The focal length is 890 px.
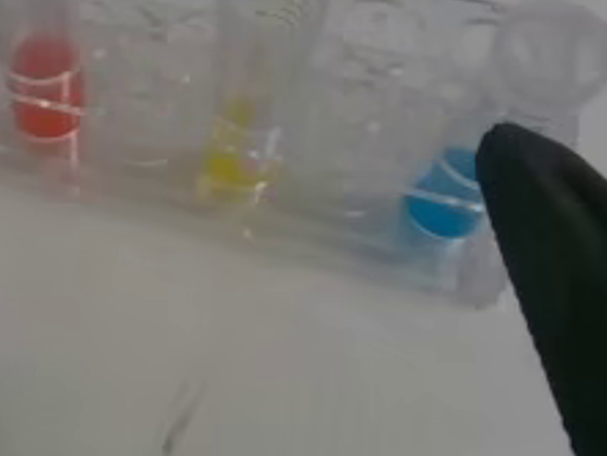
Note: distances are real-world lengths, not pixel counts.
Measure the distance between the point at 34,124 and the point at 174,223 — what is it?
0.219 feet

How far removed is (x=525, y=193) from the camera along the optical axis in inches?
4.45

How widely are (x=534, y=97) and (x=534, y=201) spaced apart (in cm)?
15.3

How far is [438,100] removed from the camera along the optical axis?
33.0 centimetres

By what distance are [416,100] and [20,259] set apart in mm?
155

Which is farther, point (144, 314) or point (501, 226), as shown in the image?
point (144, 314)

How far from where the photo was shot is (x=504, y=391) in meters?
0.344

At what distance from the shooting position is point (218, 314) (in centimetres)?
33.4

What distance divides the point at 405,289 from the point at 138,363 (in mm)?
103

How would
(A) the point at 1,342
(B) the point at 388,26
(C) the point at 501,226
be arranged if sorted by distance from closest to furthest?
(C) the point at 501,226, (A) the point at 1,342, (B) the point at 388,26

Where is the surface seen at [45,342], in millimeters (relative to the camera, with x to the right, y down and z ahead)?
(-93, 42, 316)

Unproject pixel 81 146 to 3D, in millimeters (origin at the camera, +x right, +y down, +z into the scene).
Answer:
(-88, -32, 348)

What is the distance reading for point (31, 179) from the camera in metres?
0.341

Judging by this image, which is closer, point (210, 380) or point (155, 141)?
point (210, 380)

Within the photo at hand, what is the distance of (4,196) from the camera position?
33.6 centimetres

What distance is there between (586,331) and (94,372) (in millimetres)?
239

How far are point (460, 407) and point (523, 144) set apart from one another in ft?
0.770

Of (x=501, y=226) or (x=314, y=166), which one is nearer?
(x=501, y=226)

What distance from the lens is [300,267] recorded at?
0.348m

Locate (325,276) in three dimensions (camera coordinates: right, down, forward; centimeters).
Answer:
(0.6, 1.8, 34.9)

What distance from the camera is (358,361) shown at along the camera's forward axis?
1.108ft

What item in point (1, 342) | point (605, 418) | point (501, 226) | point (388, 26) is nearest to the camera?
point (605, 418)

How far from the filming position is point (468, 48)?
407 millimetres
